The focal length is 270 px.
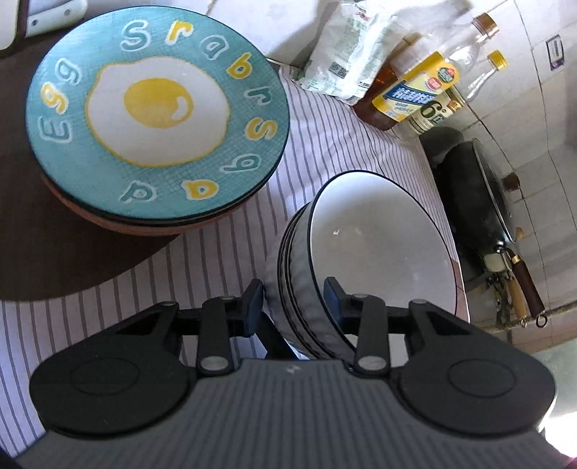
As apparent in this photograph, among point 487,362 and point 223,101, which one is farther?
point 223,101

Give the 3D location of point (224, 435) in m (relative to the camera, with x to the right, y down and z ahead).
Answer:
(-0.013, 0.041, 0.040)

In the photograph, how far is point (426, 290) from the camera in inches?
6.60

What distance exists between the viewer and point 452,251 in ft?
1.33

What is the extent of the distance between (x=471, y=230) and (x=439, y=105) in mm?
252

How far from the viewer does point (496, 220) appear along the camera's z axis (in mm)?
396

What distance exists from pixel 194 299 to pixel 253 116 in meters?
0.14

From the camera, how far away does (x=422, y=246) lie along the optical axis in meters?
0.18

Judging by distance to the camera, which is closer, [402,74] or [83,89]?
[83,89]

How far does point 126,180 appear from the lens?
0.413 feet

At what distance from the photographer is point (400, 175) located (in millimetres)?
385

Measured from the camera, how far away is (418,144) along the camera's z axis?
1.522ft

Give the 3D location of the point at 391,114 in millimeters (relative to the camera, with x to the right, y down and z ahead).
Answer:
(147, -168, 351)

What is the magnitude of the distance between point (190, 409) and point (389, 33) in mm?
403

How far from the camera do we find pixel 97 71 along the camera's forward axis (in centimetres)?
12.7
